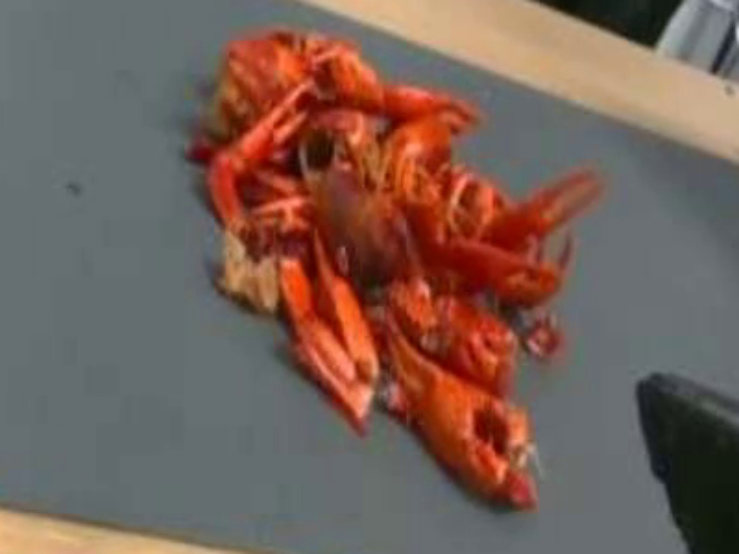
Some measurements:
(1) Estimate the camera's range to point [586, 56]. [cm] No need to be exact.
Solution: around 79cm
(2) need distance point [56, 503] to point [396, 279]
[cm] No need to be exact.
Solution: around 14cm
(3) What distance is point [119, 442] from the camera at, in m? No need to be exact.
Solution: around 0.22m
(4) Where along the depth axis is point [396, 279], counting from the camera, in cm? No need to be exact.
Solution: around 31cm
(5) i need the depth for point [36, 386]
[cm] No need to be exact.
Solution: around 21cm
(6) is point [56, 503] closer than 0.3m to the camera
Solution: yes
